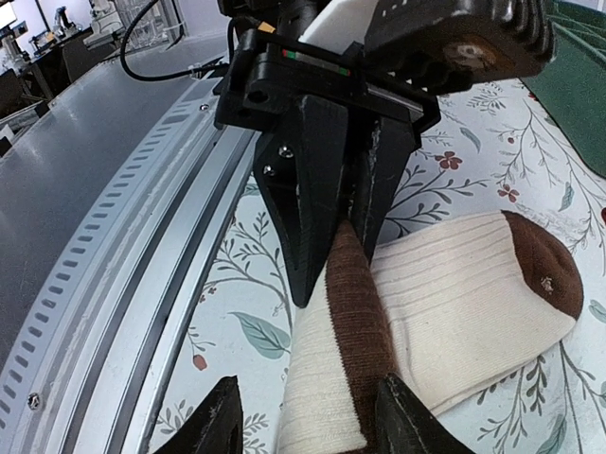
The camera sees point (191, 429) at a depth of 6 centimeters.
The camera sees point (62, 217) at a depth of 22 centimeters.
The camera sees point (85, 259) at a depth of 18 centimeters.
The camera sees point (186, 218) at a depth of 20 centimeters.
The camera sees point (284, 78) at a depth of 11 centimeters.
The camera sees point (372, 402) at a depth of 9 centimeters.
